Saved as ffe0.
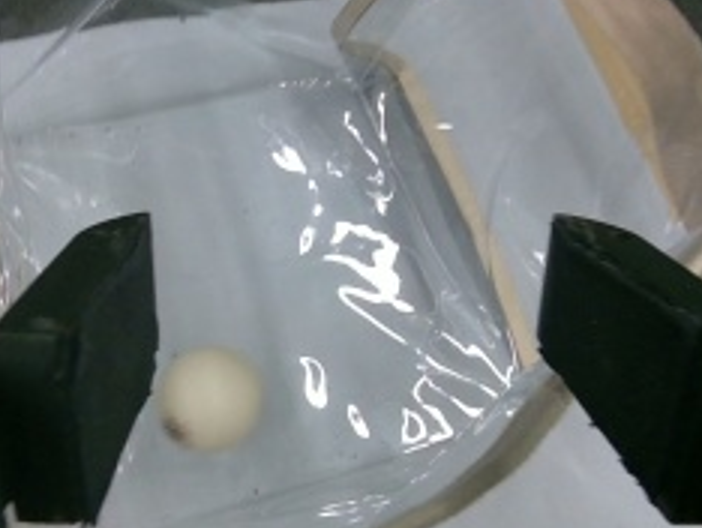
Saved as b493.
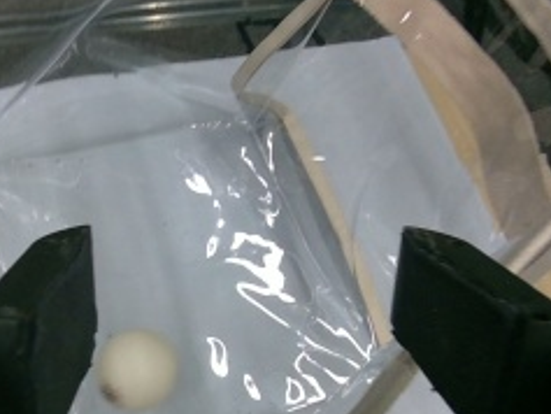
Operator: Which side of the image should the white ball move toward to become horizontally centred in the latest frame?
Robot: right
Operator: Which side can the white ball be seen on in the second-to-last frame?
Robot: left
